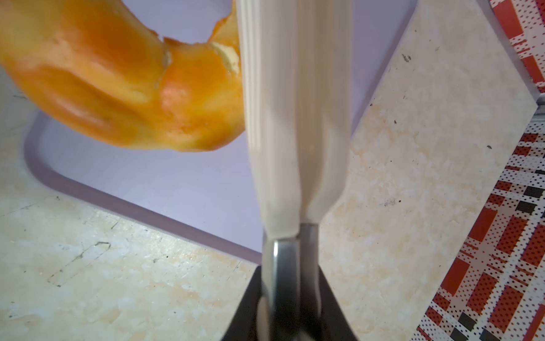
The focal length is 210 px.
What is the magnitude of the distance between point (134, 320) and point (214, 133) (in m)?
0.258

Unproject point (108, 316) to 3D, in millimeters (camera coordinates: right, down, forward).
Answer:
(-168, 140, 232)

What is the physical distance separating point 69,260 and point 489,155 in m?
0.596

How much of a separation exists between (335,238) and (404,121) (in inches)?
7.12

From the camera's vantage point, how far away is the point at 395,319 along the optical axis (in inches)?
13.74

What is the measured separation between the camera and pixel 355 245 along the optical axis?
0.298 m

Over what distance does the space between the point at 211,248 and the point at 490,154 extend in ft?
1.555

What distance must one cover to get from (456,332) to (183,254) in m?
0.492

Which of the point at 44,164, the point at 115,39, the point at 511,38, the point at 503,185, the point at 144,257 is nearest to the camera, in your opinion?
the point at 115,39

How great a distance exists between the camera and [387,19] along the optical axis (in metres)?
0.240

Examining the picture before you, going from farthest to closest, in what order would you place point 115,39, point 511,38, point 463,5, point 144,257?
point 511,38
point 463,5
point 144,257
point 115,39

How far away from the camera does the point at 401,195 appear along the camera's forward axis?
0.304 meters

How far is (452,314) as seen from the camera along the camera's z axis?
38.6cm

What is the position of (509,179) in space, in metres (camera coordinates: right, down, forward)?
(0.484, 0.017, 0.395)

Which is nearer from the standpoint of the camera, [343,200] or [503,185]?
[343,200]

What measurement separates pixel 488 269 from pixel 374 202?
0.295m

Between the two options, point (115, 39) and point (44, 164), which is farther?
point (44, 164)

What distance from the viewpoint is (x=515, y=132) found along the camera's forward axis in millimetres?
348

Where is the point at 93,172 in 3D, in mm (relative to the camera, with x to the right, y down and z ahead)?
(-163, 1, 201)

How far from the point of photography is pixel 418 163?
301 millimetres

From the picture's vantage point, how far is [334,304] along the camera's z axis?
65mm

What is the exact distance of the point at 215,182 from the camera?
0.229 m
